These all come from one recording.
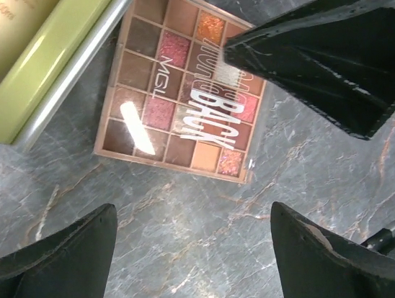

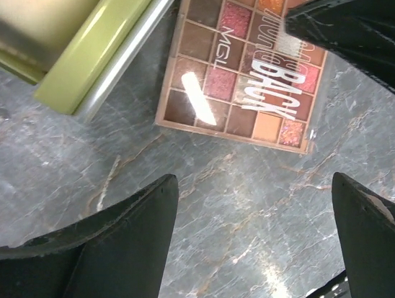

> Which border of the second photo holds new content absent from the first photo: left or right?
left
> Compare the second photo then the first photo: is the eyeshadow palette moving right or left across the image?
left
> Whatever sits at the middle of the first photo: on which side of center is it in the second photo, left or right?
right
